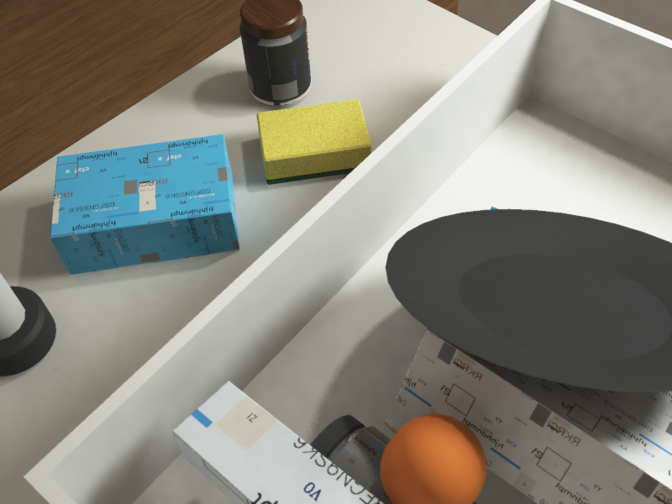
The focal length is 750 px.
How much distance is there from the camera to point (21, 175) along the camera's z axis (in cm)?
162.2

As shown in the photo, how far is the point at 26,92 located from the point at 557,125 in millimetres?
1424

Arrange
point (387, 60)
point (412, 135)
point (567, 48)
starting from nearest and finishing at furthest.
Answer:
point (412, 135), point (567, 48), point (387, 60)

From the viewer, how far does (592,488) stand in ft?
1.430

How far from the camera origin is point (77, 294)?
66.1cm

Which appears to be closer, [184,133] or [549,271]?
[549,271]

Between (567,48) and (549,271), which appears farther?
(567,48)

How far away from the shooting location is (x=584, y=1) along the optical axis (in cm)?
105.7

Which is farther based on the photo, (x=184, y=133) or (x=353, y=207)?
(x=184, y=133)

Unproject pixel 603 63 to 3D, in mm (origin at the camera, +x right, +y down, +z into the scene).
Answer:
(252, -177, 705)

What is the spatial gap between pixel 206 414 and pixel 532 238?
0.289 meters

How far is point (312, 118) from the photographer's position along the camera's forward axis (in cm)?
73.4

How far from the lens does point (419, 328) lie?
2.052ft

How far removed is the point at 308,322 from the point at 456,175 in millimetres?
216

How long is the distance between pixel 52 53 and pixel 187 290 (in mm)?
1440

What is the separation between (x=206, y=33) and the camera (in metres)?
1.897

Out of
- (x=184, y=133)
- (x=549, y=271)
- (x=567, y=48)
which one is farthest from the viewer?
(x=184, y=133)

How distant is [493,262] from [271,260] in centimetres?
16.7

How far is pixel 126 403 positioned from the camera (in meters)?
0.469

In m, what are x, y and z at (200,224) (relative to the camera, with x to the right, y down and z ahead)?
(-0.117, -0.024, 0.647)

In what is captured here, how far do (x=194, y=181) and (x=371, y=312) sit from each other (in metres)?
0.195

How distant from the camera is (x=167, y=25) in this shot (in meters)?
1.921

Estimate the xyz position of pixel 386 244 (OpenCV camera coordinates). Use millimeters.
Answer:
(46, -6, 679)
